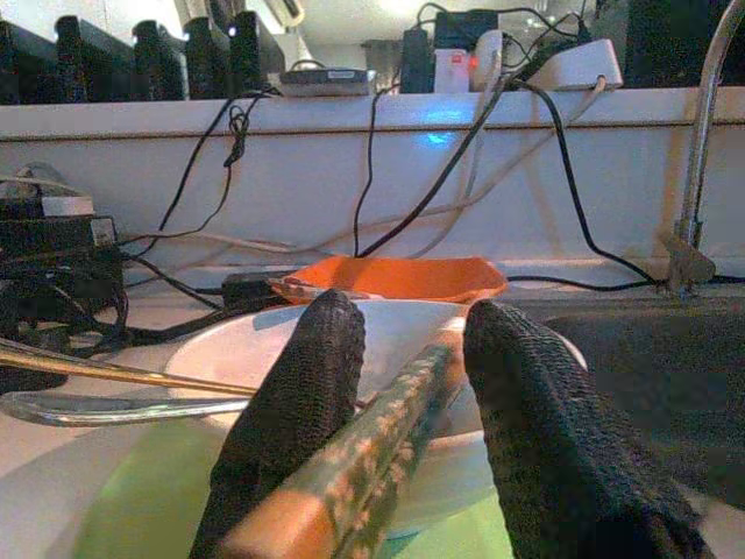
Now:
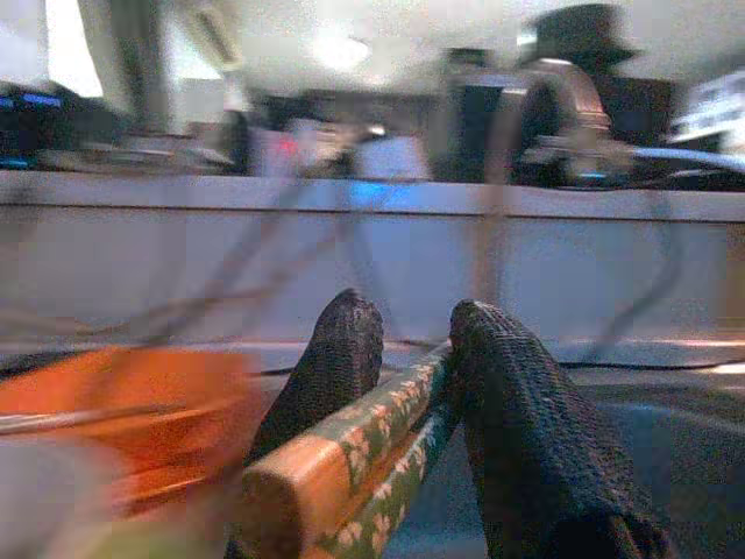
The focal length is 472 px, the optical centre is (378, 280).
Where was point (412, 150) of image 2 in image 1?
[611, 54]
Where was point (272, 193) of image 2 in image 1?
[467, 108]
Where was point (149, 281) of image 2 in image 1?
[346, 202]
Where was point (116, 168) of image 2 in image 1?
[321, 89]
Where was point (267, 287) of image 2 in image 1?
[458, 203]
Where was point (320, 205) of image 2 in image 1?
[514, 118]
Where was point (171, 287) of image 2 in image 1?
[367, 206]
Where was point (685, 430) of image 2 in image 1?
out of view
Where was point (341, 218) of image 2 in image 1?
[533, 131]
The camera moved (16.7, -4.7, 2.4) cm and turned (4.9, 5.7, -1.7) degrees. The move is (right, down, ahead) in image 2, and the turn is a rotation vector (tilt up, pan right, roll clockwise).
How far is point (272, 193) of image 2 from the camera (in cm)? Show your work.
Match in image 1: (467, 108)
Lens distortion: small
Corrected for the turn = (467, 108) rotated by (-4.9, -5.7, 1.7) degrees = (422, 156)
Disparity in x = 422 - 272 = 150 px
Pixels from centre = 422 - 378 = 44 px
Depth = (focal length * move right - pixels from centre * move ahead) / disparity = (472 * 16.7 - 44 * 2.4) / 150 = (7882.4 - 105.6) / 150 = 7776.8 / 150 = 51.8 cm
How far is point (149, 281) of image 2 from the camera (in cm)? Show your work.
Match in image 1: (346, 202)
Lens distortion: small
Corrected for the turn = (346, 202) rotated by (-4.9, -5.7, 1.7) degrees = (301, 241)
Disparity in x = 301 - 149 = 152 px
Pixels from centre = 301 - 378 = -77 px
Depth = (focal length * move right - pixels from centre * move ahead) / disparity = (472 * 16.7 - (-77) * 2.4) / 152 = (7882.4 - (-184.8)) / 152 = 8067.2 / 152 = 53.1 cm
